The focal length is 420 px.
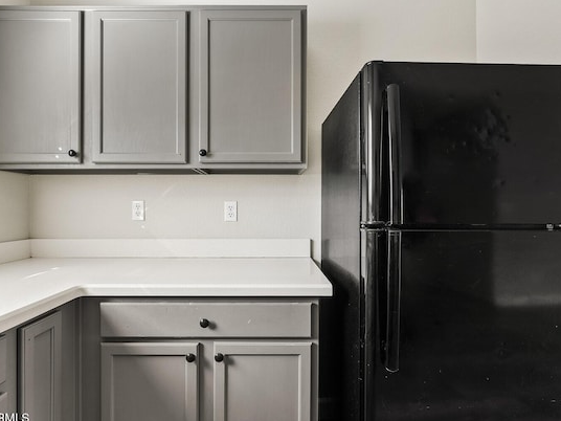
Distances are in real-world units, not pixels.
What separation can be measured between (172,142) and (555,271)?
160 centimetres

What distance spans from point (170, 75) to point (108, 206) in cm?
83

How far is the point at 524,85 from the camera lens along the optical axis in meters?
1.24

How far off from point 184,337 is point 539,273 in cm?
123

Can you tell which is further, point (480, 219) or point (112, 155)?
point (112, 155)

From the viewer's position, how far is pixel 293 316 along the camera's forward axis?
5.19 ft

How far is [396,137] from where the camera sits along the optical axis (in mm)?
1209

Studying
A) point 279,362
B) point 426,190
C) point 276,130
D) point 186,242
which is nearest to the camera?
point 426,190

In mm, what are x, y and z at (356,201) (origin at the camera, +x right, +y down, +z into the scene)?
(247, -29, 1358)

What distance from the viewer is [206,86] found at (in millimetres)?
1965

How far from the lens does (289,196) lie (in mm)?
2328

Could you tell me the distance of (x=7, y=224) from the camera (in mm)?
2182

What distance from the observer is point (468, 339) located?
1.24m

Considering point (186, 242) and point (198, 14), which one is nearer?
point (198, 14)

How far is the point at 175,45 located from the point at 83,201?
1.00 metres

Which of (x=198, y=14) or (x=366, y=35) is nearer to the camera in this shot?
(x=198, y=14)

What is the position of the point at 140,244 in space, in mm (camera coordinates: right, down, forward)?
(-765, 187, 2314)

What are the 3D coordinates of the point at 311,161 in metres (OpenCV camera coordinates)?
(0.17, -0.27, 2.32)

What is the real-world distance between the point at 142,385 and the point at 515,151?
1.52 meters

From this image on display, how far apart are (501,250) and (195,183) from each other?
159 centimetres

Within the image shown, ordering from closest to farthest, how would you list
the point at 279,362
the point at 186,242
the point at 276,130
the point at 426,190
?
the point at 426,190 < the point at 279,362 < the point at 276,130 < the point at 186,242

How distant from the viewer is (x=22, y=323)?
4.16 feet

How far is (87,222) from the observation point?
7.64 ft
